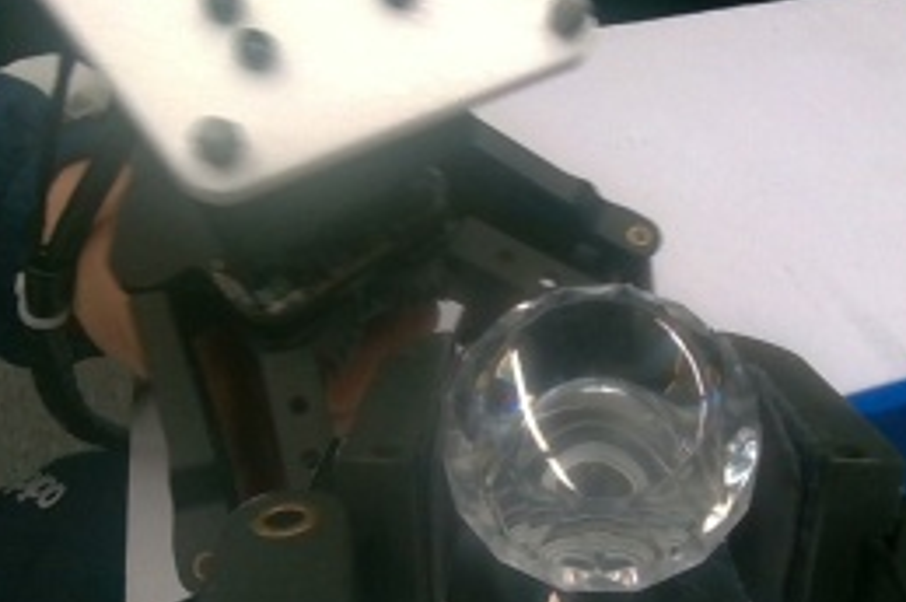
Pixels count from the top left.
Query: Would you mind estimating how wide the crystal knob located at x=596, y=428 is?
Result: 3.5 cm.
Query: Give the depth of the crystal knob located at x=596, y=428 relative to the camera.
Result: 8.7 cm.
